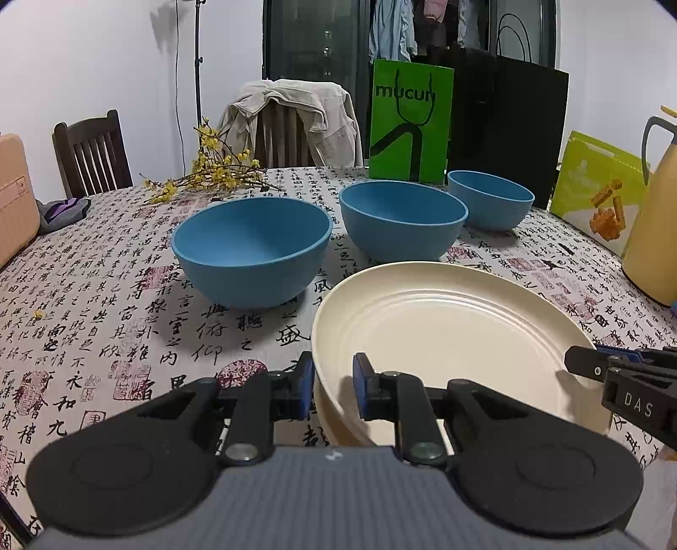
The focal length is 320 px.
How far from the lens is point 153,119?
1.365 metres

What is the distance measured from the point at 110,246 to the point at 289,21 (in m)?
2.017

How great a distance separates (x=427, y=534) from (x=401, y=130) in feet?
2.308

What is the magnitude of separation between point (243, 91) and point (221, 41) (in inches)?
27.36

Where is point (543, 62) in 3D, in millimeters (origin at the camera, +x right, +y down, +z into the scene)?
(1810, -1905, 1803)

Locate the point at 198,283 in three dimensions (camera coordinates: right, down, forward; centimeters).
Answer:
(-11.3, 0.2, 24.4)

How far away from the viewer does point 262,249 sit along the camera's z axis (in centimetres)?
35.6

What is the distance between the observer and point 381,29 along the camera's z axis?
2.077 meters

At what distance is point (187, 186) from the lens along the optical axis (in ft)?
2.083

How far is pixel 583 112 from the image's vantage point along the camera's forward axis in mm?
1850

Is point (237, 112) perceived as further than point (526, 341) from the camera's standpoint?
Yes

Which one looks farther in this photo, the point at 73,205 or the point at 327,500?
the point at 73,205

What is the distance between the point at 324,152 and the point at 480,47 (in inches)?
98.30

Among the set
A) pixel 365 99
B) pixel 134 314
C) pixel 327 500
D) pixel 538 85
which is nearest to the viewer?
pixel 327 500

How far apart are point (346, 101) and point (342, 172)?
27.66 inches

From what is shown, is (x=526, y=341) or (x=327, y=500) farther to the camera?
(x=526, y=341)

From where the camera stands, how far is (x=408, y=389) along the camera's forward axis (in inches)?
3.63

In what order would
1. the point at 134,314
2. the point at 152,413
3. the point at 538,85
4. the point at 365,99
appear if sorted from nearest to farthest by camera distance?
the point at 152,413 → the point at 134,314 → the point at 538,85 → the point at 365,99

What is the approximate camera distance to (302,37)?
64.41 inches

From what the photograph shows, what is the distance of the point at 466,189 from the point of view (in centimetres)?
42.1

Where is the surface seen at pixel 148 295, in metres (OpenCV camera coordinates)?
(-0.208, 0.015, 0.307)

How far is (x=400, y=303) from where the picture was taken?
0.236m

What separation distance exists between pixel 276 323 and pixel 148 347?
0.122 metres
